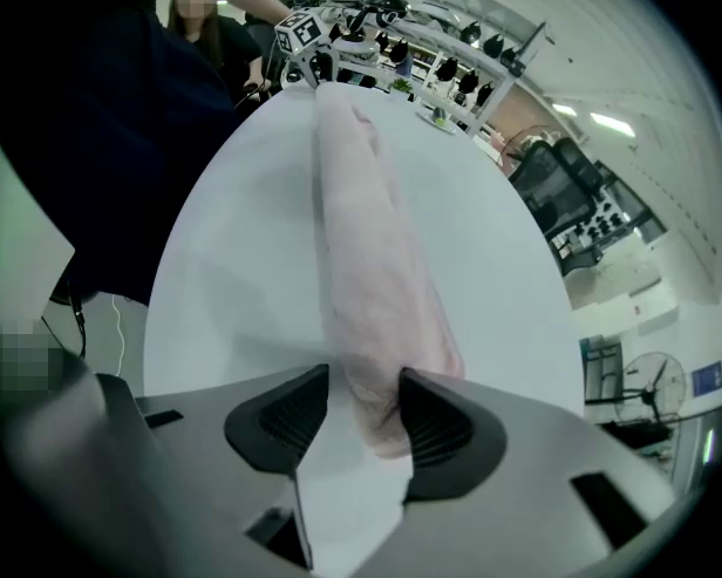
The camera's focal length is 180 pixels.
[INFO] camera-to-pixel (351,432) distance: 0.096 m
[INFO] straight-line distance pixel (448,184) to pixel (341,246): 0.227 m
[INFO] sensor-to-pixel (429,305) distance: 0.138 m
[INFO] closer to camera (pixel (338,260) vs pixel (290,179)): Pixel (338,260)
